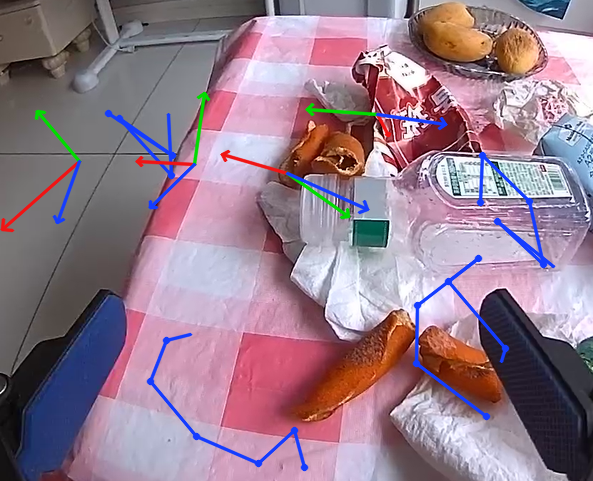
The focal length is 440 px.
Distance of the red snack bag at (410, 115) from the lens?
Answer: The camera is separated from the red snack bag at (410, 115) by 311mm.
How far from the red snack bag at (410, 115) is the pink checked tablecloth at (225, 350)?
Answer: Going straight from the pink checked tablecloth at (225, 350) to the red snack bag at (410, 115) covers 212mm.
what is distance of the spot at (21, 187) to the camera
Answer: The distance from the camera to the spot at (21, 187) comes out to 952mm.
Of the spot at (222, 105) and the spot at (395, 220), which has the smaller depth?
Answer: Of the spot at (222, 105) and the spot at (395, 220), the lower depth value goes to the spot at (395, 220).
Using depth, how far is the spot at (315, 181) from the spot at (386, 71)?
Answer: From the spot at (315, 181) to the spot at (386, 71) it is 134mm.
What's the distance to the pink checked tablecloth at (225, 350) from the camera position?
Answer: The distance between the lens and the pink checked tablecloth at (225, 350) is 224mm.
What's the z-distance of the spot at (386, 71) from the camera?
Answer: The range from the camera to the spot at (386, 71) is 309mm.
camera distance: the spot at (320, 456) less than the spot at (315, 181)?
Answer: Yep.
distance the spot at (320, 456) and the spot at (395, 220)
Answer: In the real scene, the spot at (320, 456) and the spot at (395, 220) are separated by 123mm, point to point.
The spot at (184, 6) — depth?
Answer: From where the picture was taken, the spot at (184, 6) is about 1396mm away.
